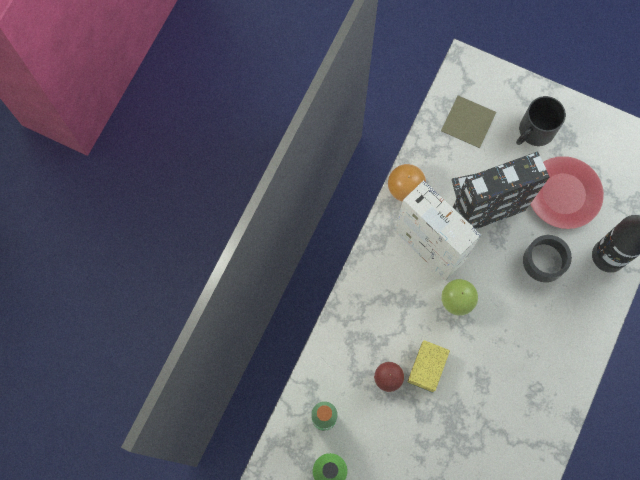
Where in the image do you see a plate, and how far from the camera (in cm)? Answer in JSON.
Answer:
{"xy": [569, 193], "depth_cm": 210.1}

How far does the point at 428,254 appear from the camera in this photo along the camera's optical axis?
2.006 meters

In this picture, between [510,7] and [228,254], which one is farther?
[510,7]

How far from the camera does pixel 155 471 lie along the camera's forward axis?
2795mm

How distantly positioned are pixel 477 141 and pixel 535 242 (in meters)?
0.273

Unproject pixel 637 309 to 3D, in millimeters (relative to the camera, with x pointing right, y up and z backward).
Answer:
(980, -215, -2923)

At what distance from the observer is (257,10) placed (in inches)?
125.46

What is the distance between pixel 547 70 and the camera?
3.131m

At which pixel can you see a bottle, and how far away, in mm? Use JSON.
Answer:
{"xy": [324, 416], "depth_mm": 1850}

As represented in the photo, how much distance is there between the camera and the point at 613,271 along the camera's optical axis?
80.67 inches

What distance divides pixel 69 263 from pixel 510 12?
5.474 feet

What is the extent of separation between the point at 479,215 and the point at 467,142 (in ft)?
0.789

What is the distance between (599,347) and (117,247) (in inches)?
61.89

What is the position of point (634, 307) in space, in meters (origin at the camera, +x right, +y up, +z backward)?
(0.971, -0.209, -2.924)

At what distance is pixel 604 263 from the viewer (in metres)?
2.018

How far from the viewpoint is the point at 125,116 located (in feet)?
10.127

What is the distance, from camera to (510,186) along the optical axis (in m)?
1.862

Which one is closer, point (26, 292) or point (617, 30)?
point (26, 292)

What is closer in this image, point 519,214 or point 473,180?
point 473,180
